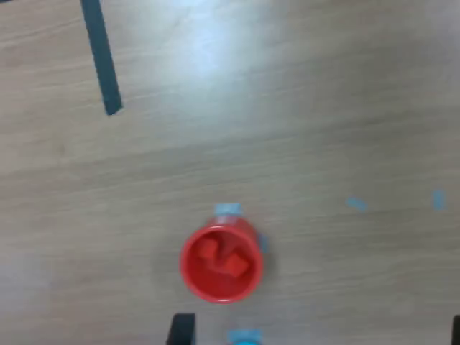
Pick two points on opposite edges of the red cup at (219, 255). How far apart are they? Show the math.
Real span ≈ 9.4 cm
Edge pixels: (199, 230), (249, 293)
Apparent span = sqrt((249 - 199)^2 + (293 - 230)^2) = 80 px
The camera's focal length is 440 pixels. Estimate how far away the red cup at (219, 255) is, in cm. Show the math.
Distance from the camera = focal length * real span / apparent span = 440 * 9.4 / 80 = 51.7 cm
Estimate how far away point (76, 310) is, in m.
0.618
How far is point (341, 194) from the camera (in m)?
0.542
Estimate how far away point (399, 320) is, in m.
0.566
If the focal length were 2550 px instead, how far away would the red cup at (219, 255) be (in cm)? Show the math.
Distance from the camera = focal length * real span / apparent span = 2550 * 9.4 / 80 = 299.6 cm
